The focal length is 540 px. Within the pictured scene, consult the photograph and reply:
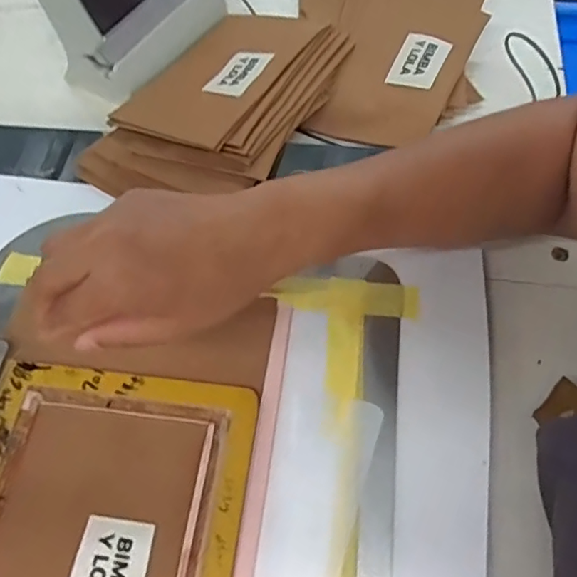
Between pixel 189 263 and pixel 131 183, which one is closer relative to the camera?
pixel 189 263

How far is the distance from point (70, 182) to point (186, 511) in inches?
10.62

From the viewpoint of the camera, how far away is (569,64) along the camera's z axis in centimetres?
64.6

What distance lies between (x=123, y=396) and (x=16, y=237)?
160 millimetres

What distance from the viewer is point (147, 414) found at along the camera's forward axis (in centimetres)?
33.8

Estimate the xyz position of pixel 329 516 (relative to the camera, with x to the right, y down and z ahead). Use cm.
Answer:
(2.4, 13.1, 31.2)

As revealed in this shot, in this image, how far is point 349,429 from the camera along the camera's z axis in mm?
331

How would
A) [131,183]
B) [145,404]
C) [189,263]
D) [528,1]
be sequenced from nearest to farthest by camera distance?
1. [189,263]
2. [145,404]
3. [131,183]
4. [528,1]

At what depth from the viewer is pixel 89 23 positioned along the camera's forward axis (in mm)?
443

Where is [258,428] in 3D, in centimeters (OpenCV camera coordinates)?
(-1.8, 8.6, 33.2)

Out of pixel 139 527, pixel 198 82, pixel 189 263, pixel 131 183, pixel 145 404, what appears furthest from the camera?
pixel 198 82

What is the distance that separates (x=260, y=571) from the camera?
29.8cm

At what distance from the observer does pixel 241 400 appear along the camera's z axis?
1.113 ft

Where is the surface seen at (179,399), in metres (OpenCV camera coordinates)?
(-0.069, 0.070, 0.341)

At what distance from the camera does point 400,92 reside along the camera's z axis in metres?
0.459

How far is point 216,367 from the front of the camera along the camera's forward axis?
35.0 cm

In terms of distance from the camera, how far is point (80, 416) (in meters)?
0.341

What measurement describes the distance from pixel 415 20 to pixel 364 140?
14.0 cm

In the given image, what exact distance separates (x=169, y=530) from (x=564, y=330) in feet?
0.940

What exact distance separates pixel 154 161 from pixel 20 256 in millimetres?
122

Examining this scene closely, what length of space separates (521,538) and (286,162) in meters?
0.318

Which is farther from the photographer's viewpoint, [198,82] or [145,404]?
[198,82]

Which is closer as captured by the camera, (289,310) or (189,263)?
(189,263)
